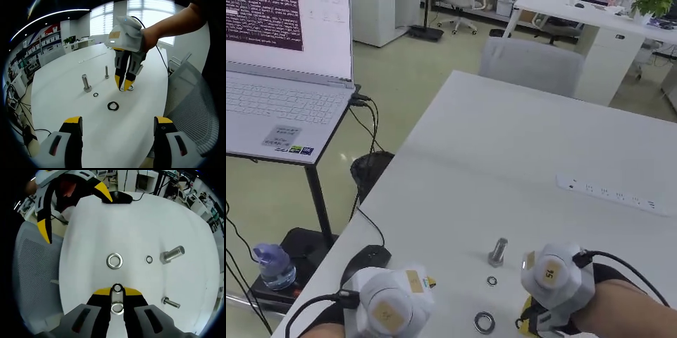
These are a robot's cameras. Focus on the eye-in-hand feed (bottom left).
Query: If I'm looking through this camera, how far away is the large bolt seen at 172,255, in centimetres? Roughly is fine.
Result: The large bolt seen at 172,255 sits 12 cm from the camera.
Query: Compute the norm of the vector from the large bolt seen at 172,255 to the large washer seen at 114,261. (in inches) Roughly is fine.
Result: Straight-line distance, the large bolt seen at 172,255 to the large washer seen at 114,261: 5 in.
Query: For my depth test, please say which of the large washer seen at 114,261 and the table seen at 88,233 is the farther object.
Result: Comparing the table seen at 88,233 and the large washer seen at 114,261, the more distant object is the table.
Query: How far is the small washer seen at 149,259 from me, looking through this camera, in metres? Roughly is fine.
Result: The small washer seen at 149,259 lies at roughly 0.16 m from the camera.
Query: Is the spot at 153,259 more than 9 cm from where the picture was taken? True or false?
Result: true
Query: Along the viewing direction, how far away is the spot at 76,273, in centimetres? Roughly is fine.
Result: In this image, the depth of the spot at 76,273 is roughly 16 cm.
